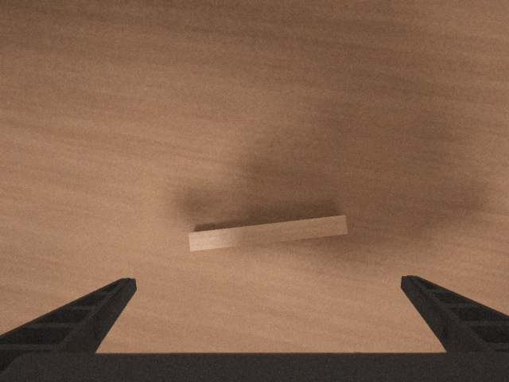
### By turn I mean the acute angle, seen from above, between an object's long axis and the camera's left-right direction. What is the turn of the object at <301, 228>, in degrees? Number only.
6

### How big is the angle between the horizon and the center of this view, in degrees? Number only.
83

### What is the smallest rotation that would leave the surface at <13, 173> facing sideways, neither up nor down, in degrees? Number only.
90

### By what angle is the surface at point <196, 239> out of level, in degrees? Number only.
0

